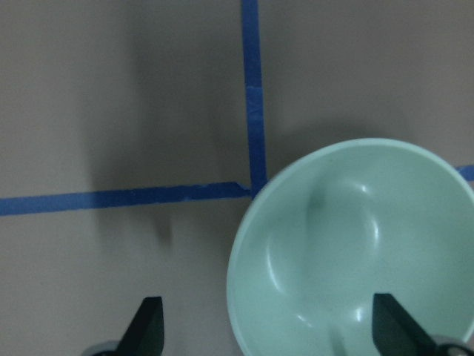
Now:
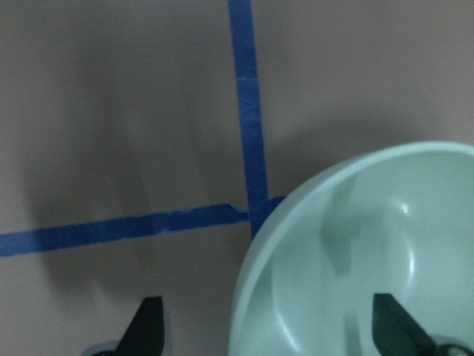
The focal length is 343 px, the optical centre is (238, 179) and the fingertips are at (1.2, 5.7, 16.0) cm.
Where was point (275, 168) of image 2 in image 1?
[272, 157]
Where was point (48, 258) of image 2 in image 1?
[101, 213]
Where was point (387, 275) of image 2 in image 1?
[357, 245]
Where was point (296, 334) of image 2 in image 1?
[284, 288]
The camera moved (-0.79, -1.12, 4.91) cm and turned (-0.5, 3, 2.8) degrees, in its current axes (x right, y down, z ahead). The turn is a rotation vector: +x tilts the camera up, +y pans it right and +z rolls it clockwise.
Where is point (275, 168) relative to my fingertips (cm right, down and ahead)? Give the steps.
Match in image 1: (272, 157)
Lens distortion: small
Corrected for the turn = (272, 157) rotated by (0.5, -3, -2.8) degrees = (253, 153)
Shift in x = 253 - 275 = -22 px
Pixels from centre = 253 - 238 = 15 px
Depth = (focal length * move right - pixels from centre * move ahead) / shift = (343 * (-0.79) - 15 * 4.91) / (-22) = (-270.97 - 73.65) / (-22) = -344.62 / (-22) = 15.7 cm
Right of the camera = (x - centre x) * depth / focal length = (275 - 238) * 15.7 / 343 = 1.7 cm
Down from the camera = (y - centre y) * depth / focal length = (168 - 179) * 15.7 / 343 = -0.5 cm
Offset = (right, down, depth) - fingertips = (1.7, -0.5, 15.7) - (1.2, 5.7, 16.0) = (0.5, -6.2, -0.3) cm
Between the fingers? no
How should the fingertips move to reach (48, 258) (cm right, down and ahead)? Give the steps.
Match in image 1: (101, 213)
Lens distortion: small
Corrected for the turn = (101, 213) rotated by (0.5, -3, -2.8) degrees = (82, 218)
Shift in y = 218 - 258 = -40 px
Pixels from centre = 218 - 179 = 39 px
Depth = (focal length * move down - pixels from centre * move ahead) / shift = (343 * (-1.12) - 39 * 4.91) / (-40) = (-384.16 - 191.49) / (-40) = -575.65 / (-40) = 14.4 cm
Right of the camera = (x - centre x) * depth / focal length = (48 - 238) * 14.4 / 343 = -8.0 cm
Down from the camera = (y - centre y) * depth / focal length = (258 - 179) * 14.4 / 343 = 3.3 cm
Offset = (right, down, depth) - fingertips = (-8.0, 3.3, 14.4) - (1.2, 5.7, 16.0) = (-9.2, -2.4, -1.6) cm
Between the fingers? no
